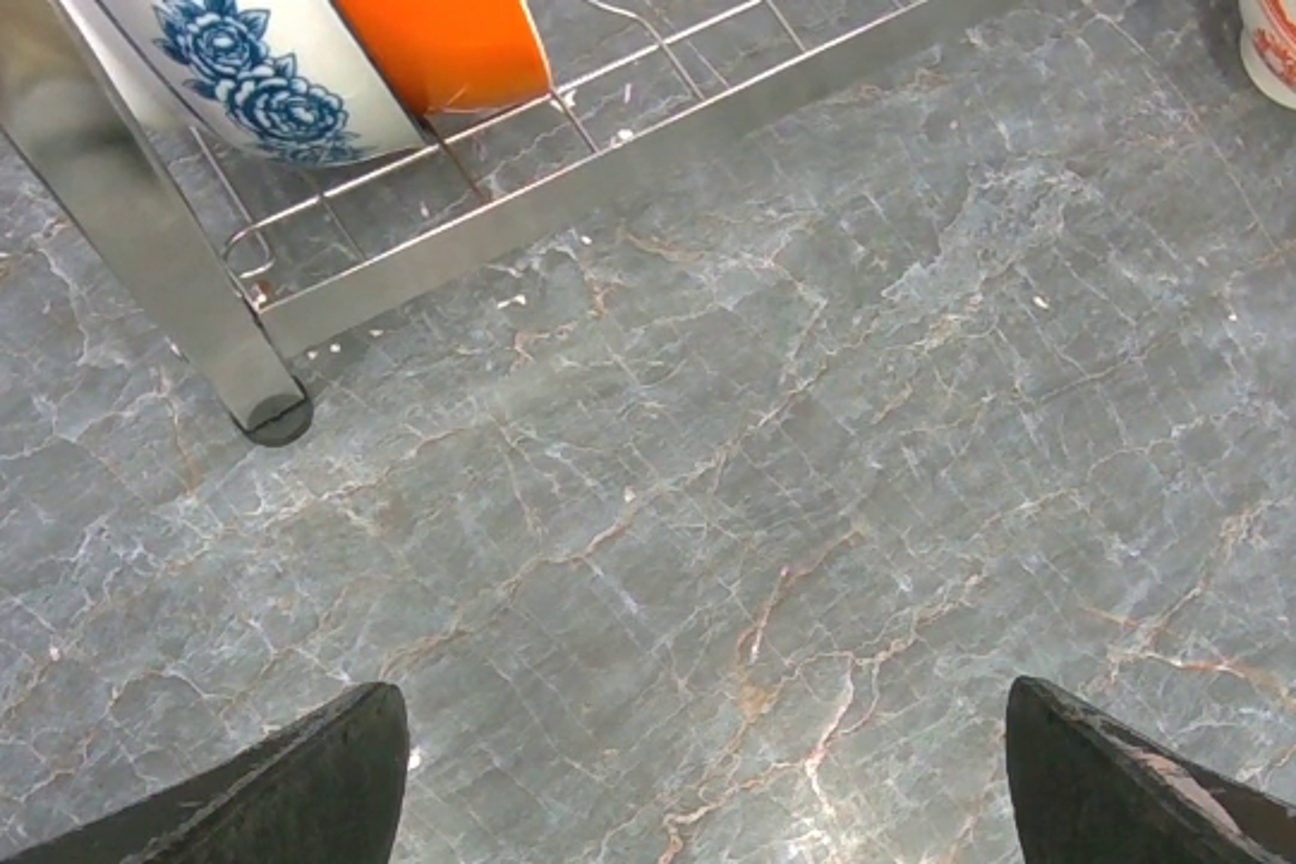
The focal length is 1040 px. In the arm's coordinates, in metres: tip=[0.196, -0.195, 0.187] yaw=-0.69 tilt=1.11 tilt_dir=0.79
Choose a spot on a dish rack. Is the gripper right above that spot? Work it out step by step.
Dish rack: pixel (264, 252)
Spot straight below the gripper: (606, 762)
Offset right in the image ≈ -0.111 m
Offset up in the image ≈ 0.159 m
Image right, in the arm's axes = (cos(yaw), sin(yaw)) = (cos(-0.69), sin(-0.69)) = (0.771, -0.637)
Image up, in the arm's axes = (-sin(yaw), cos(yaw)) = (0.637, 0.771)
Move = offset right × image right + offset up × image up = -0.111 × (0.771, -0.637) + 0.159 × (0.637, 0.771) = (0.016, 0.193) m
Goal = tip + move = (0.196, -0.195) + (0.016, 0.193) = (0.212, -0.002) m
Distance to move = √(0.016² + 0.193²) = 0.194 m
Lined up (within 0.02 m)? 0.194 ≥ 0.02, so no
